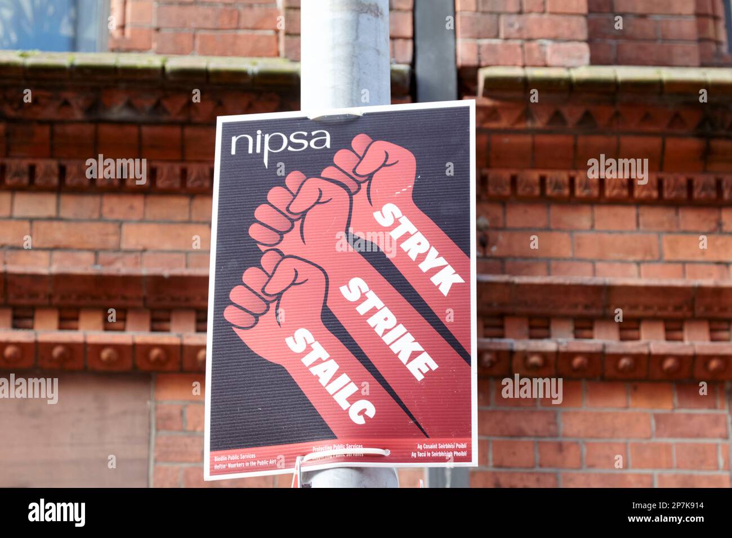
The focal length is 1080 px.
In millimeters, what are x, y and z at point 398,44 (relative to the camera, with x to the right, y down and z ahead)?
(174, -1208, 5797)

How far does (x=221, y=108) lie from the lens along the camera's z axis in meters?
5.62

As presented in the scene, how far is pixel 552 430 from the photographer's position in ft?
17.5

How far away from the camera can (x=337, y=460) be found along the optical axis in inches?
124

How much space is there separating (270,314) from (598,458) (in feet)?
8.36

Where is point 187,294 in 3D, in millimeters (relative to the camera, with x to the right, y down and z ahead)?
(-891, 128, 5363)

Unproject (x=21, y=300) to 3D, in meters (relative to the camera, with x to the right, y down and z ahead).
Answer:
(-1.71, 0.16, 5.35)

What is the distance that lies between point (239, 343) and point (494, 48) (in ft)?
9.80

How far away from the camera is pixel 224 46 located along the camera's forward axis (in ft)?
19.3

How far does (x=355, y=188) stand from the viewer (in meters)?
3.46

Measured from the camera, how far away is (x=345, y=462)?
315 cm

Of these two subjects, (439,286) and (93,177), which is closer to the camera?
(439,286)

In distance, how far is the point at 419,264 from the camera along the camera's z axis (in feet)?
11.0

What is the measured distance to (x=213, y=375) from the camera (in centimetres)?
333

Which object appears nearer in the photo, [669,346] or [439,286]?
[439,286]

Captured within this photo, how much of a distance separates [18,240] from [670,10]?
12.5 feet

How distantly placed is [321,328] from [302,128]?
26.5 inches

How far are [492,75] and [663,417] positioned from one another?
1.94 metres

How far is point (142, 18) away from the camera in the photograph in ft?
19.4

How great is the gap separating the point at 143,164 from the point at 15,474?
1.68 metres
